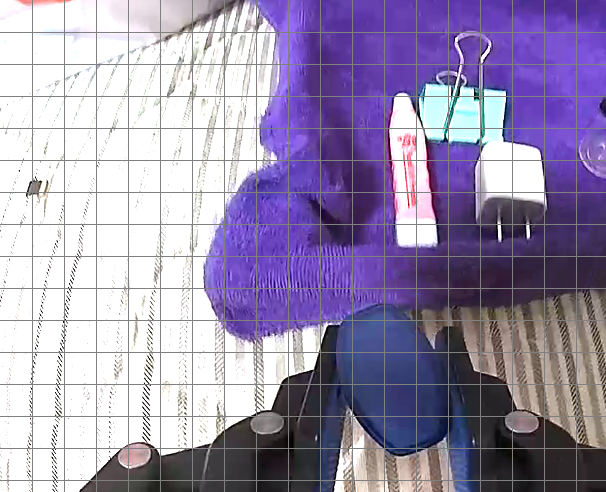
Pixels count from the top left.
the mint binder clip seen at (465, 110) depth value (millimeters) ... 192
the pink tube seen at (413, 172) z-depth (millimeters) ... 180
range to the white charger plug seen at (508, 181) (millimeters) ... 160
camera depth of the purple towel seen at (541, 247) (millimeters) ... 138
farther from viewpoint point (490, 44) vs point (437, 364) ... point (490, 44)
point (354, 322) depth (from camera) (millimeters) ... 102
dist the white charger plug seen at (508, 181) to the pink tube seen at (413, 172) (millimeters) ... 41
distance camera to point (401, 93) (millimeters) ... 206
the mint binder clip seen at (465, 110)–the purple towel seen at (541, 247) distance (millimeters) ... 86
